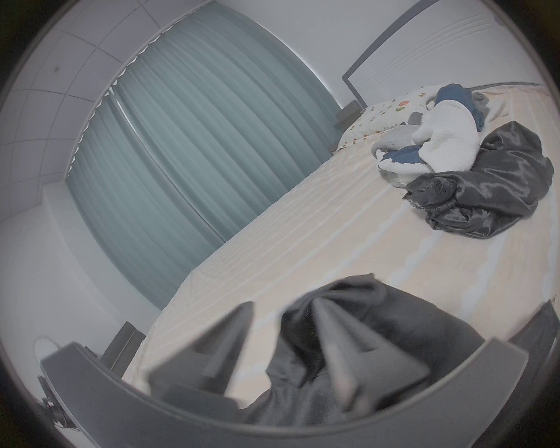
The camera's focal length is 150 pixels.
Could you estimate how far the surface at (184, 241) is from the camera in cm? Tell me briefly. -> Roughly 144 cm from the viewpoint.
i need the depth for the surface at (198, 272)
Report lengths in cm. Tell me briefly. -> Close to 96 cm.
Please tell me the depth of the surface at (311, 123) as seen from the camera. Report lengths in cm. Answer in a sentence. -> I'd estimate 126 cm.
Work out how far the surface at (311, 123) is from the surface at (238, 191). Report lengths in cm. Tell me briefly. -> 95 cm or so.
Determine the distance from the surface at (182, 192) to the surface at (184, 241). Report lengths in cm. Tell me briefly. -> Around 51 cm, point to point.
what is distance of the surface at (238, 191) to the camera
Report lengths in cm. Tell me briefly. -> About 135 cm from the camera.
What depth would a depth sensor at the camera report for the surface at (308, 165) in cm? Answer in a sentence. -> It's about 135 cm away.
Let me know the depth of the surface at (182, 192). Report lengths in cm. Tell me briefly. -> About 129 cm from the camera.
